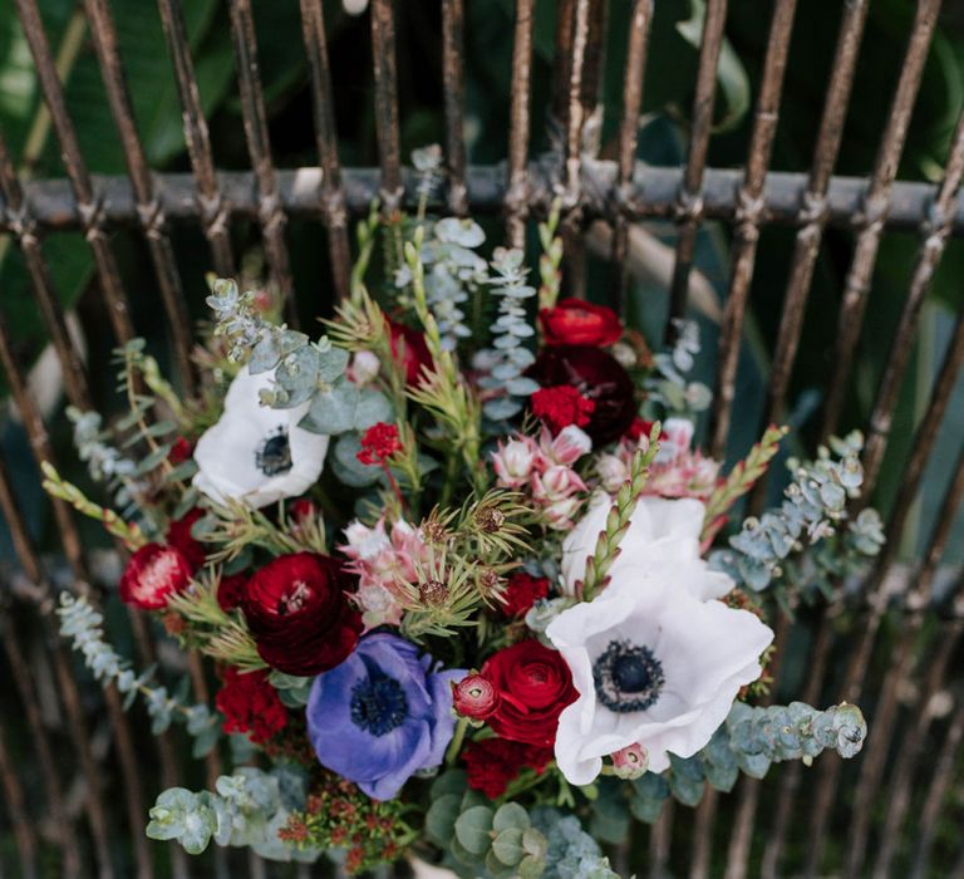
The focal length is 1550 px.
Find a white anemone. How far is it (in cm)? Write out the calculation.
Pixel: (649, 671)
Edges: (556, 746), (732, 608)
Span in pixels = sqrt((732 - 556)^2 + (746 - 608)^2) = 224 px
Real span: about 10.4 cm
Distance = focal length * real span / span in pixels = 1550 * 10.4 / 224 = 72.0 cm
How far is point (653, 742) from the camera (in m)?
0.71
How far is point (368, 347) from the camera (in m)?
0.75
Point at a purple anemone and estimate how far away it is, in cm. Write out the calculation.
Pixel: (382, 715)
Edges: (348, 779), (417, 648)
Span in pixels = sqrt((417 - 348)^2 + (779 - 648)^2) = 148 px
Real span: about 7.0 cm
Distance = focal length * real span / span in pixels = 1550 * 7.0 / 148 = 73.3 cm
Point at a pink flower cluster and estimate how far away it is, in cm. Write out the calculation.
Pixel: (665, 466)
Edges: (596, 463), (718, 466)
Span in pixels = sqrt((718 - 596)^2 + (466 - 463)^2) = 122 px
Real span: about 6.1 cm
Distance = focal length * real span / span in pixels = 1550 * 6.1 / 122 = 77.5 cm
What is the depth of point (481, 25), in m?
1.03
